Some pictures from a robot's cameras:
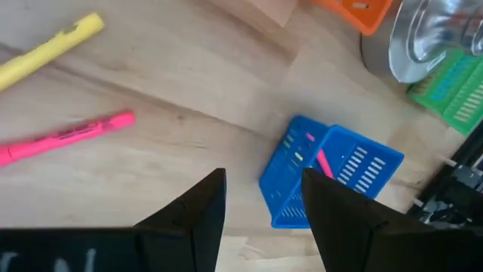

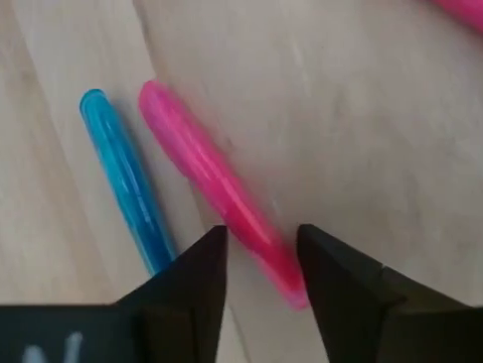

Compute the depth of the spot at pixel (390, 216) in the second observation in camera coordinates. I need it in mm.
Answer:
95mm from the camera.
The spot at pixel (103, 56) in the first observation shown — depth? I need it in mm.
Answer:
Somewhere near 155mm.
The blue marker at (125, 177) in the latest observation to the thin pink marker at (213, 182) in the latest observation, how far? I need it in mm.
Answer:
30mm
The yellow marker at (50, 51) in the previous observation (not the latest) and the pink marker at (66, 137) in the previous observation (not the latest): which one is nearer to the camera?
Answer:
The nearer one is the yellow marker.
